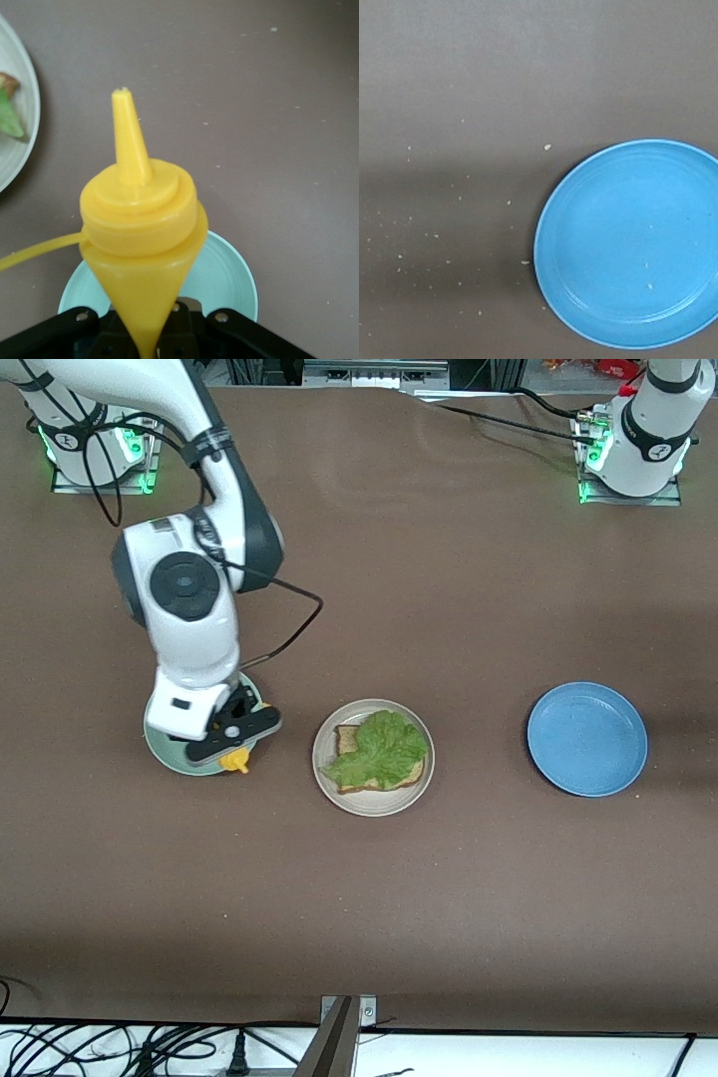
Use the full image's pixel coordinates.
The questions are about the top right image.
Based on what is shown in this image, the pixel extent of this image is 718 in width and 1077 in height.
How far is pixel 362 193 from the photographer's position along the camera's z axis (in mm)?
475

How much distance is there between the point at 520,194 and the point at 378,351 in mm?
214

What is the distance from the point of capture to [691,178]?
0.498 metres

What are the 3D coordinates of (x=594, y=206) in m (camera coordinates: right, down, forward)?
(0.050, 0.026, 0.496)

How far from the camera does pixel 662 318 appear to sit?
1.707ft

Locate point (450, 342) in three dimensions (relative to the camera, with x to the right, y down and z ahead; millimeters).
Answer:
(-87, 162, 512)

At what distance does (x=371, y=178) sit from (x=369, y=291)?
0.369 ft

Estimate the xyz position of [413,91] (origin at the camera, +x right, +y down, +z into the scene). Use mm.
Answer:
(-111, -77, 465)

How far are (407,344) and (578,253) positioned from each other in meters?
0.192

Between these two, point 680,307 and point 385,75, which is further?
point 680,307

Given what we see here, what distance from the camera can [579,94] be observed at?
0.484 metres

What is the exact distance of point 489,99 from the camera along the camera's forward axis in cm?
47.5

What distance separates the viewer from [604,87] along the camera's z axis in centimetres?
48.5

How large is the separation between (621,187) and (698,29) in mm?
148

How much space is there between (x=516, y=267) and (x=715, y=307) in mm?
191

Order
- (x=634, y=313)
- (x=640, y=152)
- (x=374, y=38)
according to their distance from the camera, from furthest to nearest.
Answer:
1. (x=634, y=313)
2. (x=640, y=152)
3. (x=374, y=38)

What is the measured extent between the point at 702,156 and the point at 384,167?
0.282 m

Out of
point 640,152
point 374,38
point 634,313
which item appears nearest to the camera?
point 374,38

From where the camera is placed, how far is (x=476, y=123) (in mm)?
477

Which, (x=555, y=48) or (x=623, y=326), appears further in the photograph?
(x=623, y=326)

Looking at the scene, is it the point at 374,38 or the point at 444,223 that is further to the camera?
the point at 444,223

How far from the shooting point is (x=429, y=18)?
1.500ft

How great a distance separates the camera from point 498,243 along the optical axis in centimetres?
49.9
